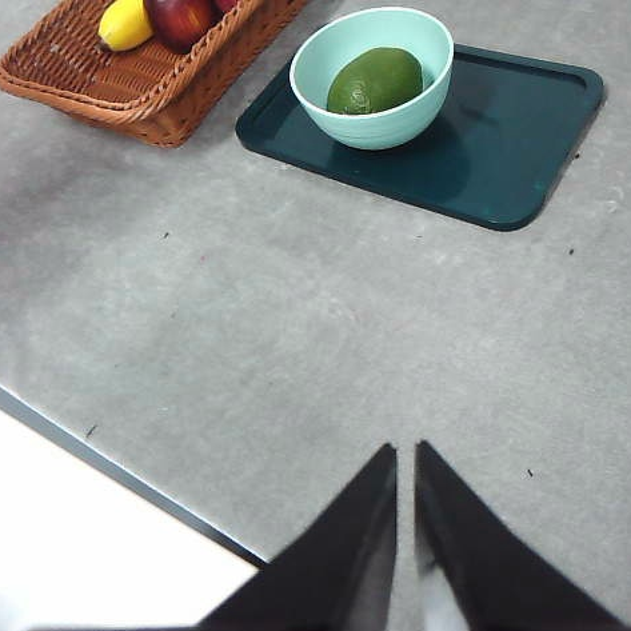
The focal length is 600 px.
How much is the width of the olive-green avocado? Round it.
It measures about 6 centimeters.
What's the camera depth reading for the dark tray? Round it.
I'd estimate 45 centimeters.
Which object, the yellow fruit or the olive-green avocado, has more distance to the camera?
It would be the yellow fruit.
